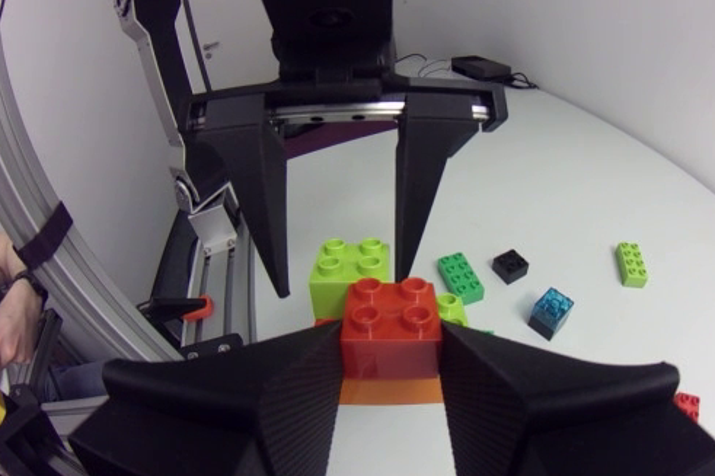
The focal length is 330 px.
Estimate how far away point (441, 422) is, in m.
0.263
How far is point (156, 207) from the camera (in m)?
1.638
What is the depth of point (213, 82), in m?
2.201
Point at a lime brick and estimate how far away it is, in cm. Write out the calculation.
Position in the image: (348, 262)
Edges: (309, 278), (389, 278)
Size in pixels = 389 - 309 = 80 px
Physical size: about 3.2 cm
Distance = focal length * physical size / size in pixels = 330 * 3.2 / 80 = 13.2 cm
